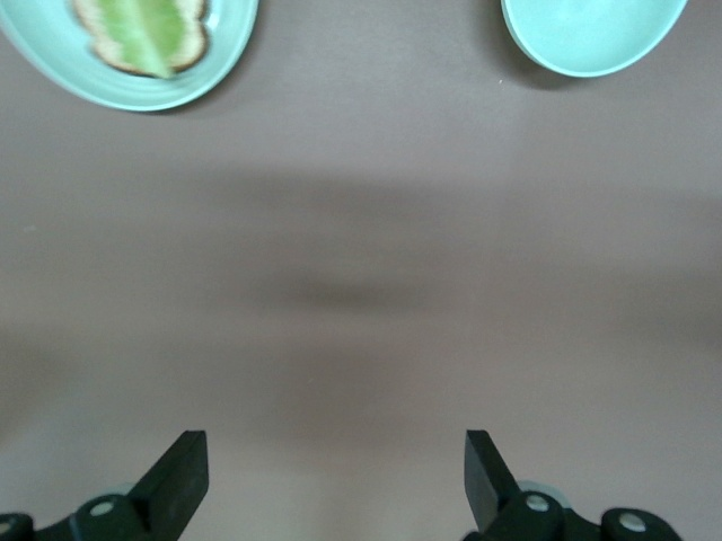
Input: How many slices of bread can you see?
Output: One slice
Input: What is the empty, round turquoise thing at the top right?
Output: A bowl
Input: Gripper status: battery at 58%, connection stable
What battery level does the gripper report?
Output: 58%
Input: What's farther from the viewpoint: the point at (119, 245) or the green bowl seen at (592, 34)?
Output: That's the point at (119, 245).
Input: What distance is the point at (606, 482) from the camera at, in mm?
Output: The depth is 521 millimetres.
Input: How much more depth does the point at (491, 408) have than the point at (607, 214), in mm?
Output: I'd say 69 millimetres.
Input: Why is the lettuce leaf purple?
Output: The leaf isn't purple; it's light green.
